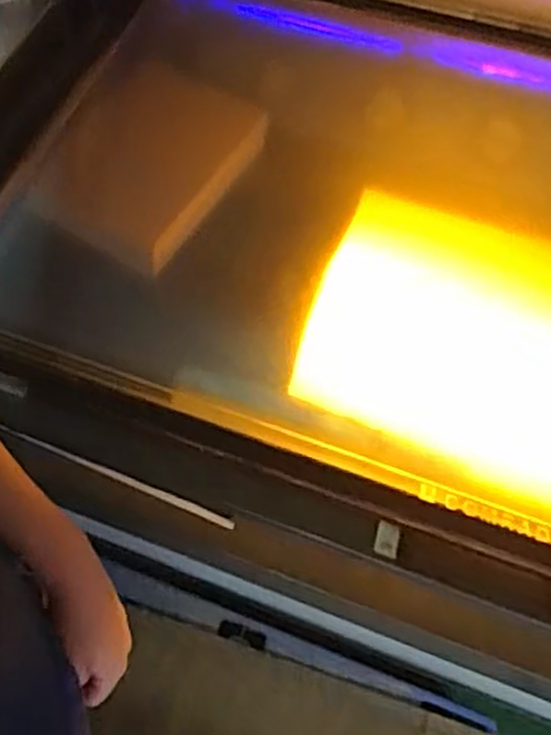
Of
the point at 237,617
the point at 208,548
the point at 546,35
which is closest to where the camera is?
the point at 208,548

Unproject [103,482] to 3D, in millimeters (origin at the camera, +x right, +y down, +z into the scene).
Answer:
(-235, 154, 976)

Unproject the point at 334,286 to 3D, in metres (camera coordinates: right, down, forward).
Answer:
(0.097, -0.140, 1.236)

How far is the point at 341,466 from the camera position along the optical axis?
75.9cm

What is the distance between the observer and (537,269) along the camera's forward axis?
119.7cm

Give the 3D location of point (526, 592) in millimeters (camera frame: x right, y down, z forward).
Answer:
(229, 205, 734)

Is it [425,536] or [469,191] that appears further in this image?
[469,191]

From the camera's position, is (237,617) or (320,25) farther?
(237,617)

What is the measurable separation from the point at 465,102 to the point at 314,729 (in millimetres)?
1179

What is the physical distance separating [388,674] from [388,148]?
39.79 inches

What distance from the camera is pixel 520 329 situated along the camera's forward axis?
1193mm

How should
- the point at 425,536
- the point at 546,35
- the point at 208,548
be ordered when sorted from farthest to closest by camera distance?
the point at 546,35, the point at 208,548, the point at 425,536

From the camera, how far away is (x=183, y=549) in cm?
102.8

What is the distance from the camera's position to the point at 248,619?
1.52 metres

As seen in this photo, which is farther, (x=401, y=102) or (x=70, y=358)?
(x=401, y=102)

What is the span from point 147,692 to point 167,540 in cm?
61.7

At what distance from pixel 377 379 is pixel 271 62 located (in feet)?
1.88

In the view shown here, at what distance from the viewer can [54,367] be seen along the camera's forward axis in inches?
30.02

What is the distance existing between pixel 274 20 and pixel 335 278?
1.483 ft

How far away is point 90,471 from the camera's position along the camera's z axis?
96.2cm

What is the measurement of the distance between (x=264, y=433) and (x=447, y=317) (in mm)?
559

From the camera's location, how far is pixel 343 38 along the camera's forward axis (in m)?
1.19

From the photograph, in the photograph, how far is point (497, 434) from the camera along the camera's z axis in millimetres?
1173
